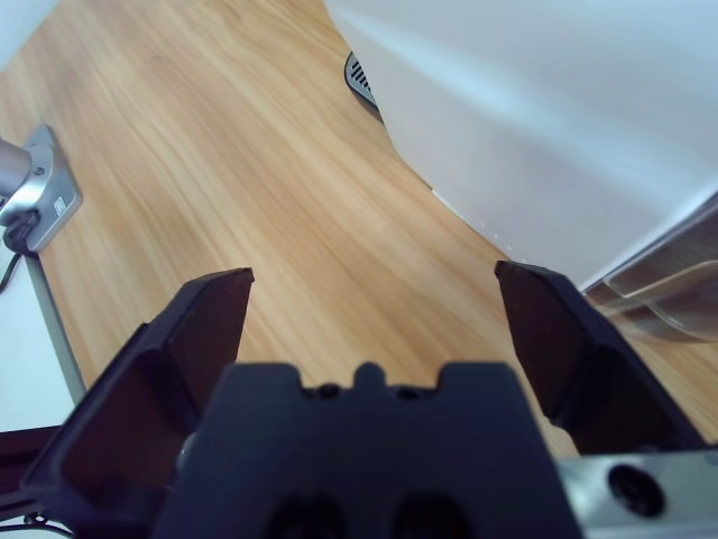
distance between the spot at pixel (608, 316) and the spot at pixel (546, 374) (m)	0.150
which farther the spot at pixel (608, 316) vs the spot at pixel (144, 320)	spot at pixel (144, 320)
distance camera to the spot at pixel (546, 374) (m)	0.090
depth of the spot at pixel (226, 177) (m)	0.337
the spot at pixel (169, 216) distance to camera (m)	0.350
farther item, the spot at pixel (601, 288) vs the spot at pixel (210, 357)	spot at pixel (601, 288)
